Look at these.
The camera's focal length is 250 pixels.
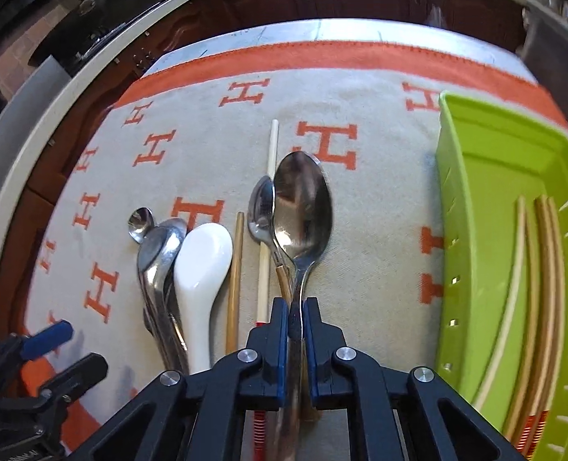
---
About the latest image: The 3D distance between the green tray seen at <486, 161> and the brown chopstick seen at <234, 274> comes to 191 mm.
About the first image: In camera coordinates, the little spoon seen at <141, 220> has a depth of 175 mm.
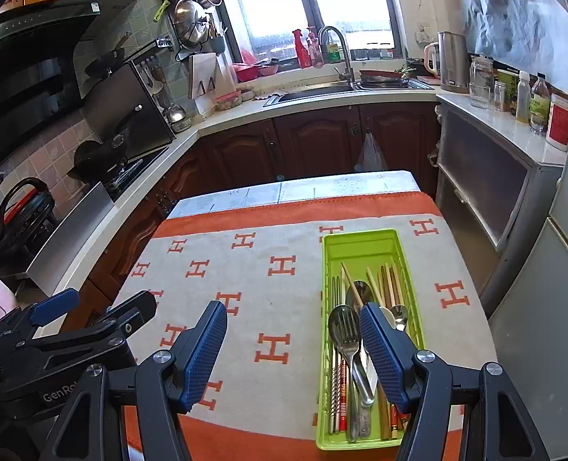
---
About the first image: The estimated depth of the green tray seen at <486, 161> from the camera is 133 mm.
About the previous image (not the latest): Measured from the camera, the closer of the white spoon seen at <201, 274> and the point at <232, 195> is the white spoon seen at <201, 274>.
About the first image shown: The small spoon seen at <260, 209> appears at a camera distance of 150 mm.
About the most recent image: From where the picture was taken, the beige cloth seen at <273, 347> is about 311 mm away.
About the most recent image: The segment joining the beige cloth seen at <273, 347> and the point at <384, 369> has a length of 260 mm.
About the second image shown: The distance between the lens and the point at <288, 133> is 1037 mm.
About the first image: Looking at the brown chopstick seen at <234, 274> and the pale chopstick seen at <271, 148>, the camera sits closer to the brown chopstick.
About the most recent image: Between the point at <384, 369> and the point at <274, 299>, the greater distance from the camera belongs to the point at <274, 299>.
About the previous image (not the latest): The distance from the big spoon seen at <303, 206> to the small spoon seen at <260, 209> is 29 mm.
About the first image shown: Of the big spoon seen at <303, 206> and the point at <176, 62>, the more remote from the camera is the point at <176, 62>.
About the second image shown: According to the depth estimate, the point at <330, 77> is 1278 mm from the camera.
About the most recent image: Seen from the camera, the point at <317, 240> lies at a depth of 450 mm.
